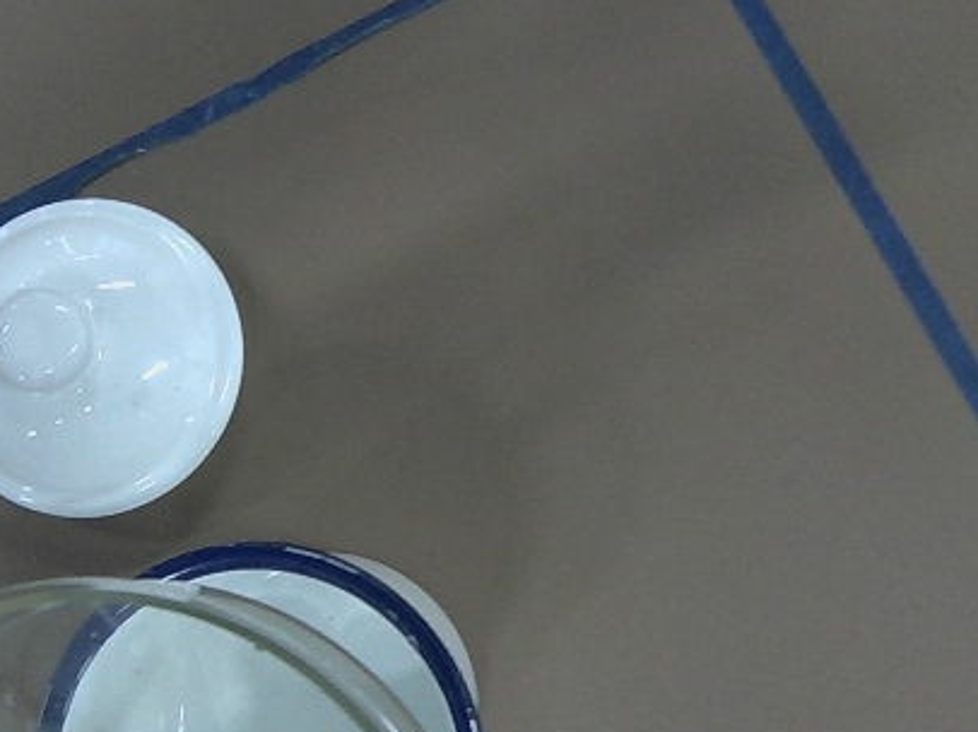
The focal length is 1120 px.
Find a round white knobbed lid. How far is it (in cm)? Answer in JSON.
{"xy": [90, 328], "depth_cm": 34.7}
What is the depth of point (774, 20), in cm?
37.5
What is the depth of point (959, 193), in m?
0.361
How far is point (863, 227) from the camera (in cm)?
36.3
